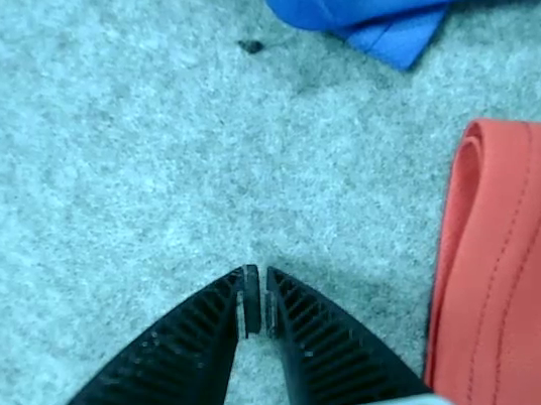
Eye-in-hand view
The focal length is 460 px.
depth order pixel <384, 397> vs pixel <5, 403> - farther: pixel <5, 403>
measured depth of pixel <411, 333> (centimetres): 12.2
pixel <438, 121> depth value (centimetres): 11.8
pixel <214, 58> depth from viewpoint (centimetres): 12.2
